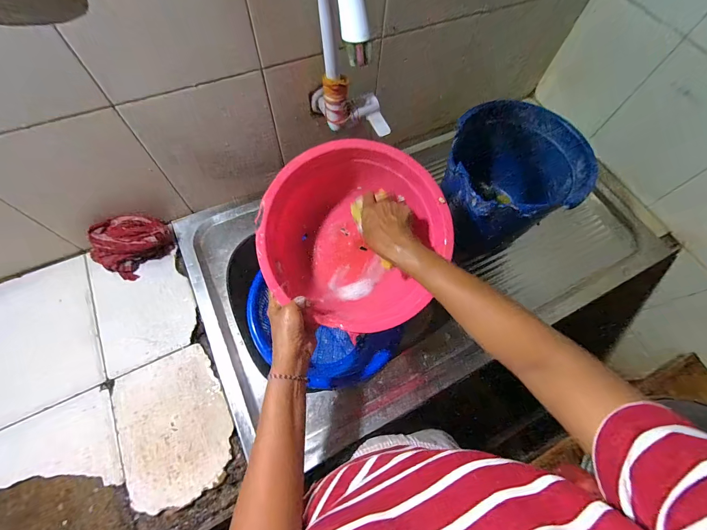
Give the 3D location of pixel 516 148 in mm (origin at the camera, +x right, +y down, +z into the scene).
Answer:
(318, -228, 593)

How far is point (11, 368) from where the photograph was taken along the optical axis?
0.496m

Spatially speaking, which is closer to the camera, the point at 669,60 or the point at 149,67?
the point at 149,67

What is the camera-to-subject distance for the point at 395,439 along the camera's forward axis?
0.428 meters

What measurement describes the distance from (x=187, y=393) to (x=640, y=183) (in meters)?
1.110

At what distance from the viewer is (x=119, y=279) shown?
1.806 feet

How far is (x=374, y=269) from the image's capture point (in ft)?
1.731

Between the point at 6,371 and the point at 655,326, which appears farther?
the point at 655,326

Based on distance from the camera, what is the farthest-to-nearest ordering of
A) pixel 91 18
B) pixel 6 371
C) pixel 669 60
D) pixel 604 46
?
pixel 604 46 → pixel 669 60 → pixel 6 371 → pixel 91 18

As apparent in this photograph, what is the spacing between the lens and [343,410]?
0.492 metres

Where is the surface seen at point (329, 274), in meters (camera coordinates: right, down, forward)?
(-0.043, 0.016, 0.524)

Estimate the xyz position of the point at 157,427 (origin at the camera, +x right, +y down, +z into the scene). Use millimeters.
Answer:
(-297, 246, 455)

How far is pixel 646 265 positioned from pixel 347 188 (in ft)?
2.232

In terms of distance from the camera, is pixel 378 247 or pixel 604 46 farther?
pixel 604 46

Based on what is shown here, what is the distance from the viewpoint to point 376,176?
0.540 metres

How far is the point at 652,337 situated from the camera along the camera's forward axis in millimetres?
830

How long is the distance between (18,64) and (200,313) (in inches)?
15.04

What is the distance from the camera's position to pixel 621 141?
0.737m

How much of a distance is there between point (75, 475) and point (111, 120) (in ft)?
1.649

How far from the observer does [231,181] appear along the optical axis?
59.2 centimetres

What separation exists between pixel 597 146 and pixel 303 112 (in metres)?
0.767

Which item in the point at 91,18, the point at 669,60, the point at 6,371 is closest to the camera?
the point at 91,18

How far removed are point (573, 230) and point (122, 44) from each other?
0.873 metres
